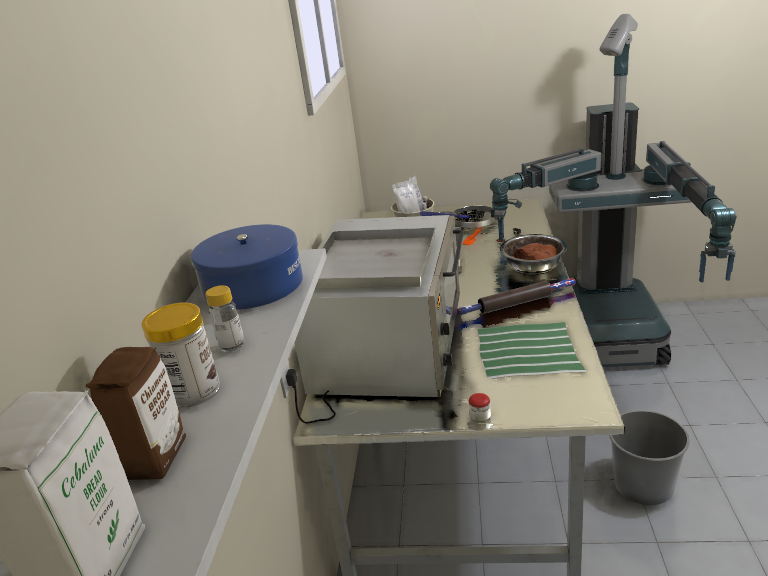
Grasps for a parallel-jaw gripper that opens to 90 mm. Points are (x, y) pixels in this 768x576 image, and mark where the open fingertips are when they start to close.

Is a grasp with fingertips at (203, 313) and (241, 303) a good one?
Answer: Yes

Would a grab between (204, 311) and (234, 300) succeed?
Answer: Yes

